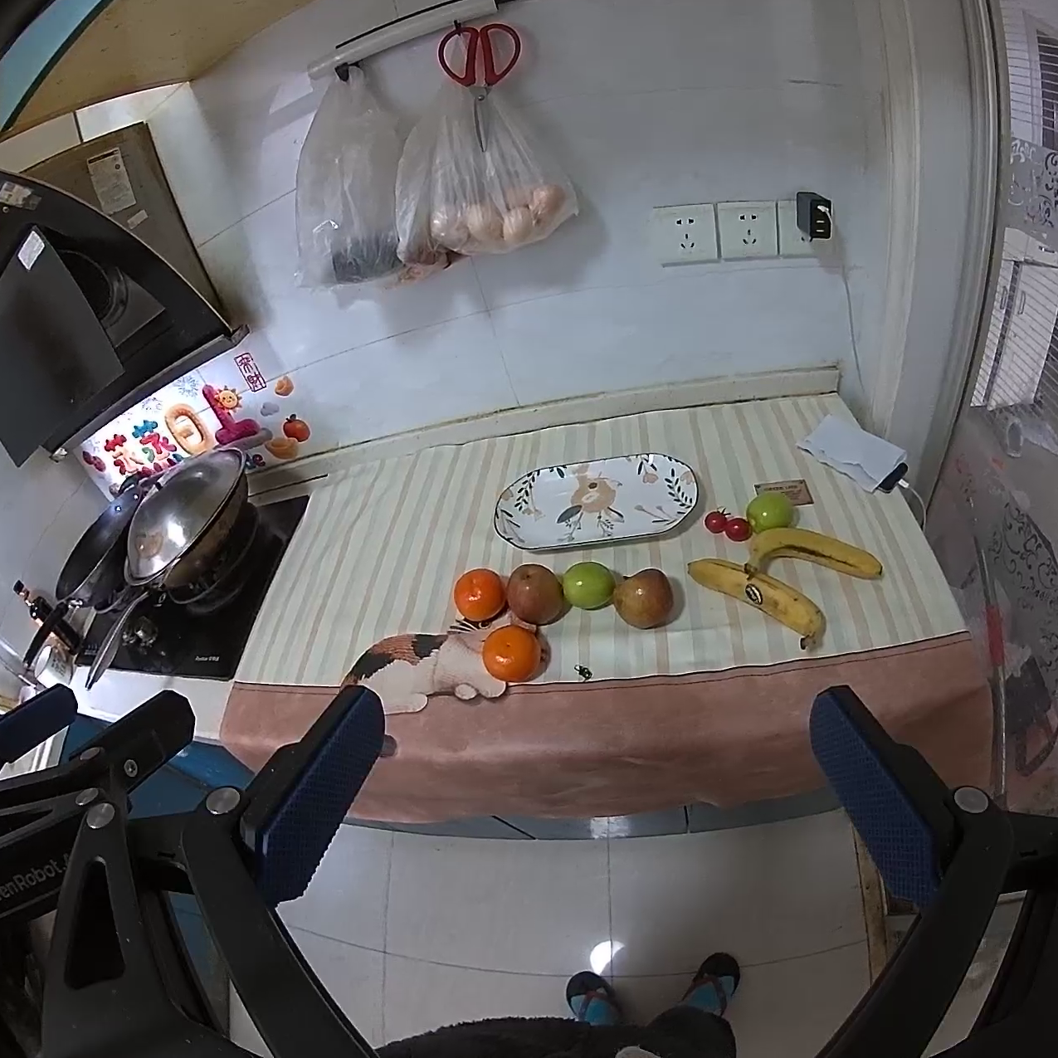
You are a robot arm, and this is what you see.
<question>Is the x-value of the curved banana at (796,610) larger than that of the green fruit at (588,583) in the image?</question>
<answer>Yes.</answer>
<question>From the camera's view, can you rule out the curved banana being to the left of the green fruit at (588,583)?</question>
<answer>Yes.</answer>
